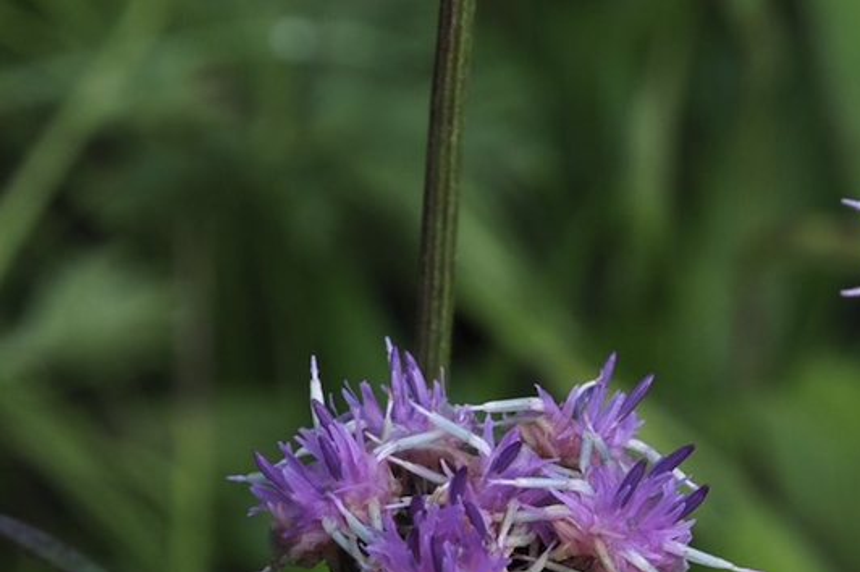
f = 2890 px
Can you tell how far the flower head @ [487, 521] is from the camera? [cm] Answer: 17.5cm or so.
